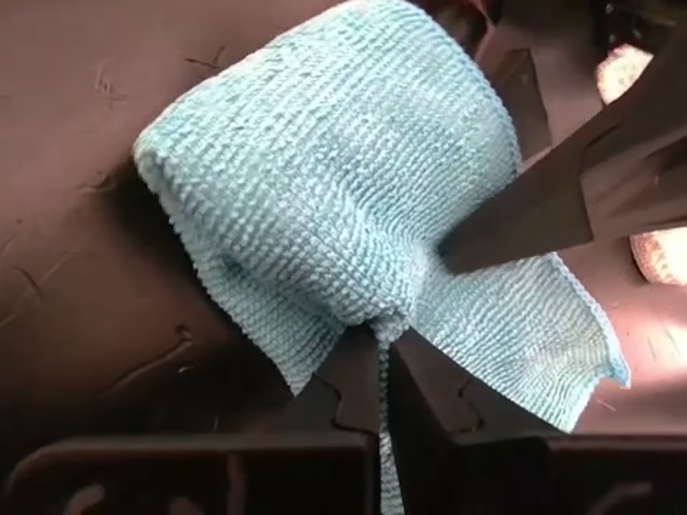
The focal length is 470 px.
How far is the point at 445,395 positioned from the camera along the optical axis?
6.8cm

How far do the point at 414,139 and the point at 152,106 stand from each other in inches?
2.39

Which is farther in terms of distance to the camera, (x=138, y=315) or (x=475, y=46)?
(x=475, y=46)

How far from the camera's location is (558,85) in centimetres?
15.7

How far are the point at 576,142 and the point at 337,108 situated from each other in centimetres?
6.3

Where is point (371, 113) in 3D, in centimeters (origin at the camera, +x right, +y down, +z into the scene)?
(0.6, -3.4, 10.8)

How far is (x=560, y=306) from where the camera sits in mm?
140

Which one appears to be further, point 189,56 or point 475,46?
point 475,46

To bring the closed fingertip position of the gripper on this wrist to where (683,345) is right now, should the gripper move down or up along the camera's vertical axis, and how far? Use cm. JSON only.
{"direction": "down", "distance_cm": 3.9}

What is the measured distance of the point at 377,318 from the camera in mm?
101

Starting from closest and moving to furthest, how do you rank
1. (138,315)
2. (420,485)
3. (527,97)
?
(420,485) → (138,315) → (527,97)

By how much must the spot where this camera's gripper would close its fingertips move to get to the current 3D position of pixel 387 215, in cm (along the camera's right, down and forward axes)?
(0.2, -3.0, 0.2)

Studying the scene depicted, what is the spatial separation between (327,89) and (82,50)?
0.05 meters

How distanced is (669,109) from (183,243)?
0.11 m

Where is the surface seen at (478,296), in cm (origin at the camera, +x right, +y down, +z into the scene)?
(3.8, 1.1, 13.0)

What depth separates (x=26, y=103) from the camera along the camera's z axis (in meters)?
0.09

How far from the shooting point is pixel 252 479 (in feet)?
0.12

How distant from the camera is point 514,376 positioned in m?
0.14

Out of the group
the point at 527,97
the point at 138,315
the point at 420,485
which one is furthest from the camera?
the point at 527,97

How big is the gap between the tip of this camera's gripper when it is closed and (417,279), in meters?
0.02

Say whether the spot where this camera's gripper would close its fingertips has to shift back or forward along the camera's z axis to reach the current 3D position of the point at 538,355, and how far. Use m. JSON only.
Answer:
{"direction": "forward", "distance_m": 0.030}

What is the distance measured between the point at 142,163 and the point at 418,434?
0.07 metres

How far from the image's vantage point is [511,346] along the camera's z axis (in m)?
0.14

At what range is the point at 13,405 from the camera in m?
0.08

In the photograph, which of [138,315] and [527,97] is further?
[527,97]

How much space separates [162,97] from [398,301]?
0.07 meters

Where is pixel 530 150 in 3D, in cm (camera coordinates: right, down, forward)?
(6.3, -3.6, 15.7)
